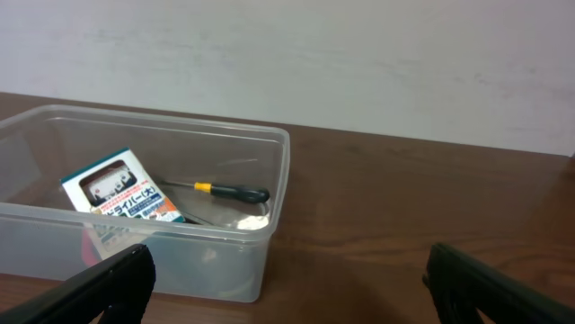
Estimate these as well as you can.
Looking through the camera, pixel (35, 289) is about 10 in away.
Weighing pixel (512, 216) against pixel (521, 16) for camera distance, the nearer is pixel (512, 216).
The z-distance from the camera to pixel (53, 263) is 10 in.
The camera's distance to pixel (155, 136) is greater than its distance to pixel (239, 261) by 6 in.
The estimated depth of pixel (225, 246) from the camera is 8 in.
The 3D distance between pixel (35, 289) and pixel (521, 16) comes to 29 in.
